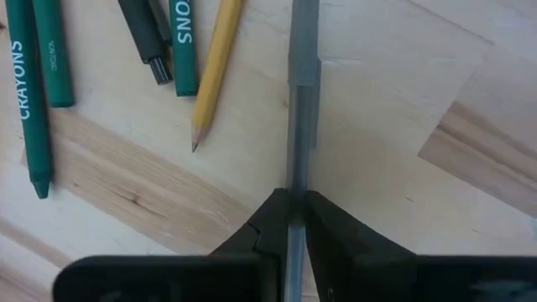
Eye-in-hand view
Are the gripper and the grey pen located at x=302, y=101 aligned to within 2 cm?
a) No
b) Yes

a)

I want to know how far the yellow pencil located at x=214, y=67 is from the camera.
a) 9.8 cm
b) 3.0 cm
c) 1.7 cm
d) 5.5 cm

a)

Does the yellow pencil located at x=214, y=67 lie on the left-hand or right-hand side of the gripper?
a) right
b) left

b)

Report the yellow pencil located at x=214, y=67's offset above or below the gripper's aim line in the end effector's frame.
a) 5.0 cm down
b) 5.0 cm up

b)

